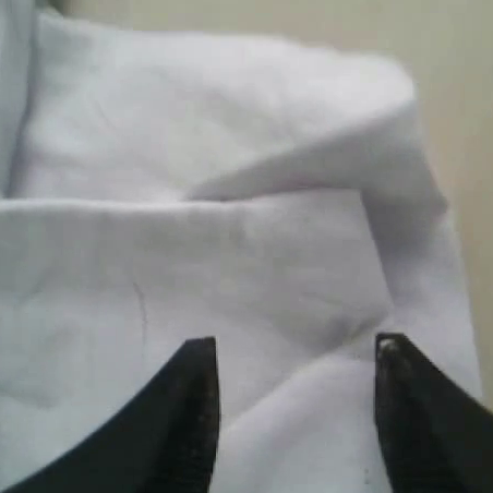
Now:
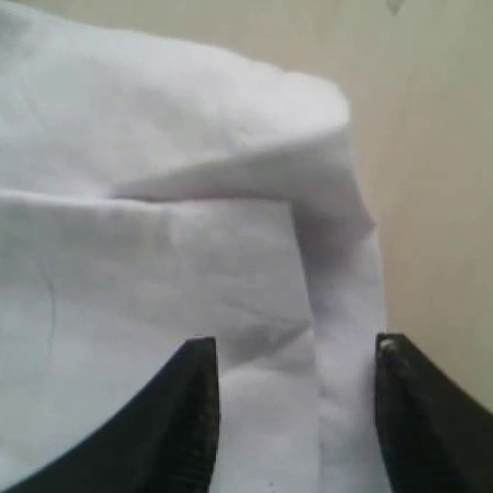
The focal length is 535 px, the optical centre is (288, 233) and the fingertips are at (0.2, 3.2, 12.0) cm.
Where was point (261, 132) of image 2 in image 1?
[324, 120]
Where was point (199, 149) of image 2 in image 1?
[266, 144]
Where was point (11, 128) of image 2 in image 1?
[89, 142]
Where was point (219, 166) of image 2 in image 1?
[287, 159]
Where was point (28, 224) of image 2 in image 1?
[113, 232]
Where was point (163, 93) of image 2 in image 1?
[224, 91]
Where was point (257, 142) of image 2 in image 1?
[322, 131]
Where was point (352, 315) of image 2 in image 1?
[432, 299]
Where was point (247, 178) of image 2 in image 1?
[315, 168]
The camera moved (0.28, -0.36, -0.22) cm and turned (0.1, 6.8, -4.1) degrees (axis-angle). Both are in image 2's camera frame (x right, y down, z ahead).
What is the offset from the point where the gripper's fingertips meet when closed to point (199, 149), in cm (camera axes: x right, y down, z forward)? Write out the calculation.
Match in image 1: (266, 144)
Lens distortion: small
Corrected for the turn = (266, 144) rotated by (-0.1, -6.8, 4.1) degrees = (208, 140)
Disparity in x = 208 - 199 = 9 px, too small to triangulate
Depth: about 11.8 cm
Right of the camera = (x - centre x) * depth / focal length = (199 - 288) * 11.8 / 535 = -2.0 cm
Down from the camera = (y - centre y) * depth / focal length = (149 - 233) * 11.8 / 535 = -1.9 cm
Offset = (right, down, depth) - fingertips = (-2.0, -1.9, 11.8) - (0.2, 3.2, 12.0) = (-2.2, -5.1, -0.2) cm
Is that point where the fingertips would close? no
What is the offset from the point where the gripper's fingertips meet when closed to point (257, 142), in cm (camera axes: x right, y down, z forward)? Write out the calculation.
Match in image 1: (322, 131)
Lens distortion: small
Corrected for the turn = (322, 131) rotated by (-0.1, -6.8, 4.1) degrees = (266, 133)
Disparity in x = 266 - 257 = 9 px, too small to triangulate
Depth: about 11.3 cm
Right of the camera = (x - centre x) * depth / focal length = (257 - 288) * 11.3 / 535 = -0.7 cm
Down from the camera = (y - centre y) * depth / focal length = (142 - 233) * 11.3 / 535 = -1.9 cm
Offset = (right, down, depth) - fingertips = (-0.7, -1.9, 11.3) - (0.2, 3.2, 12.0) = (-0.9, -5.1, -0.7) cm
Is that point where the fingertips would close? no
